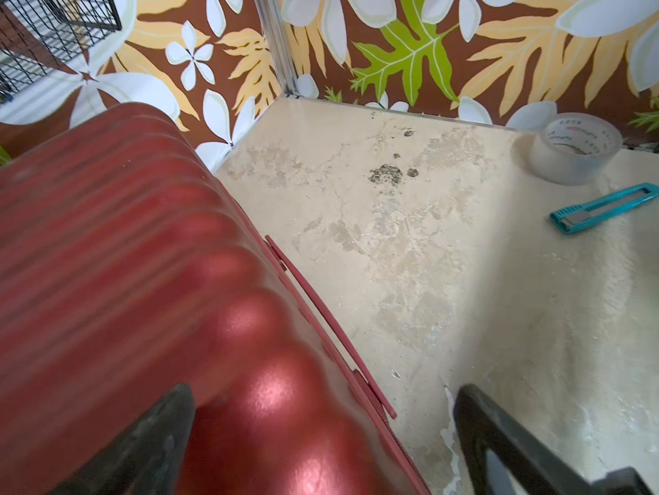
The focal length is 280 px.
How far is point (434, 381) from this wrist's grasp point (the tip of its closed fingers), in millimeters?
262

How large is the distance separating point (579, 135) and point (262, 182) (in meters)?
0.51

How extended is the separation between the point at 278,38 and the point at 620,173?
0.67 metres

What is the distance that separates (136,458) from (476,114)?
670 millimetres

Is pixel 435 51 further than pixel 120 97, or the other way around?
pixel 435 51

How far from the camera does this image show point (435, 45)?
49.7 centimetres

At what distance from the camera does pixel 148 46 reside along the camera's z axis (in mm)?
426

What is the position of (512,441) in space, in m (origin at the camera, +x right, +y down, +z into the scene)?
(0.046, 0.046, 0.071)

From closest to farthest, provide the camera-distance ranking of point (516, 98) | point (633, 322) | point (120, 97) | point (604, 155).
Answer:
point (633, 322) < point (604, 155) < point (120, 97) < point (516, 98)

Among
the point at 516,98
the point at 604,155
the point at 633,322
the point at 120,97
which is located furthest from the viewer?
the point at 516,98

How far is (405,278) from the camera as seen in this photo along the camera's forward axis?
0.38 metres

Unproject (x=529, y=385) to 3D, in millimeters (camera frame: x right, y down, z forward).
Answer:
(210, 135, 295)

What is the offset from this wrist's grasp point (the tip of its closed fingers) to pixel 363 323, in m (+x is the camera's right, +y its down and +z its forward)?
(0.045, 0.041, 0.261)

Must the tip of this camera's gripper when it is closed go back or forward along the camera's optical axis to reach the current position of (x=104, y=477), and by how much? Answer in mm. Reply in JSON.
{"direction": "back", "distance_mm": 37}

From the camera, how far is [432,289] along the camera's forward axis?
0.36 metres

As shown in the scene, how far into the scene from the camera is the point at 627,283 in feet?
1.08

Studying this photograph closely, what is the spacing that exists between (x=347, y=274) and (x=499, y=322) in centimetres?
19.2

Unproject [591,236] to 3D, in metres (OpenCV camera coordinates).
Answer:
(0.340, -0.013, 0.364)

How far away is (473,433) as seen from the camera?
88mm

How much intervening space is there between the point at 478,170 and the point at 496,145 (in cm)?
6.4

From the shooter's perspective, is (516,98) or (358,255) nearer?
(358,255)

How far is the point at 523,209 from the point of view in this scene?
40.0 centimetres

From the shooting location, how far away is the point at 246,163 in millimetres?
561

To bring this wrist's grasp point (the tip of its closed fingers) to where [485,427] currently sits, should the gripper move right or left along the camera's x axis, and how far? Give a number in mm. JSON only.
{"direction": "right", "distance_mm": 47}

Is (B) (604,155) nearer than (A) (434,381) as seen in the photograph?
No

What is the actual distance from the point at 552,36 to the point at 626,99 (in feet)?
0.48

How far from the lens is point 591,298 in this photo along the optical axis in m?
0.33
